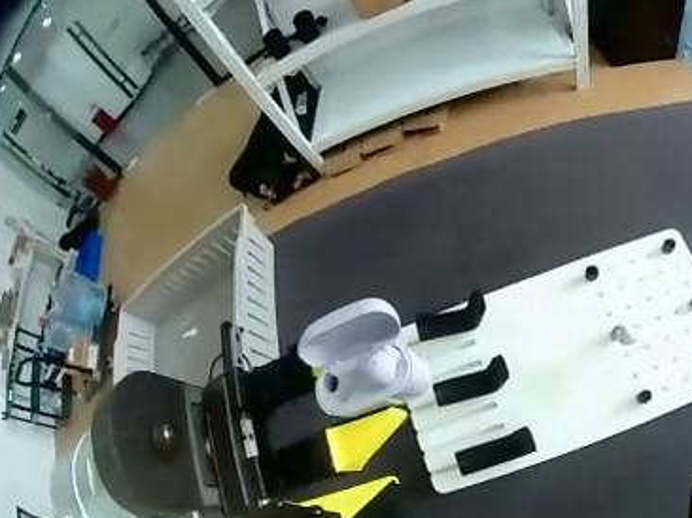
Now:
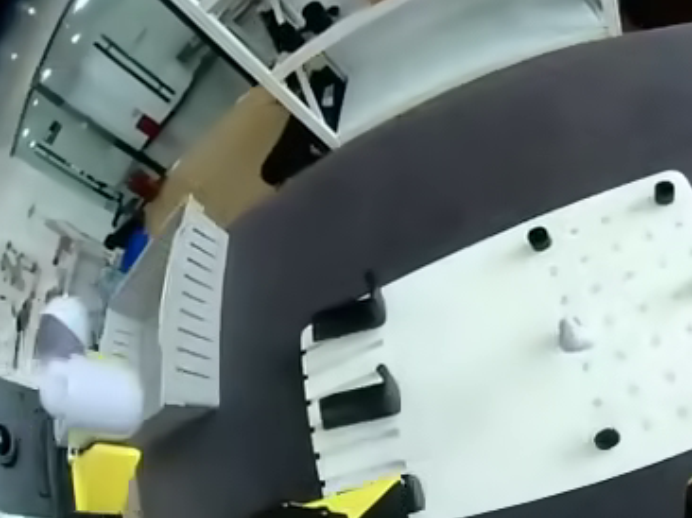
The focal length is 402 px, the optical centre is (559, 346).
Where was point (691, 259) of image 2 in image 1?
[685, 289]
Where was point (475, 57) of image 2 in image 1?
[449, 77]
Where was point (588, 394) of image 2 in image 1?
[630, 370]
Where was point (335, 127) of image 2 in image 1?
[309, 136]
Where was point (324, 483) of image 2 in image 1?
[424, 452]
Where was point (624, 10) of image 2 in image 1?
[592, 40]
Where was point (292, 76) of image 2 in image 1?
[274, 83]
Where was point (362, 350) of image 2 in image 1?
[456, 347]
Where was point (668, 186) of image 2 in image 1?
[671, 241]
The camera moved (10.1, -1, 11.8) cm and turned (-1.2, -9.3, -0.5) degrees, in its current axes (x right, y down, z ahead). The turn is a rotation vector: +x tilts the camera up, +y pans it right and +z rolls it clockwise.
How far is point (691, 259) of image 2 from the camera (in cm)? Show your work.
Same point in image 1: (685, 289)
Lens distortion: too large to triangulate
Depth ~ 21.7 cm
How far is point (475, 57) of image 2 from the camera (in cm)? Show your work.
Same point in image 1: (449, 77)
Lens distortion: too large to triangulate
Depth ~ 116.3 cm
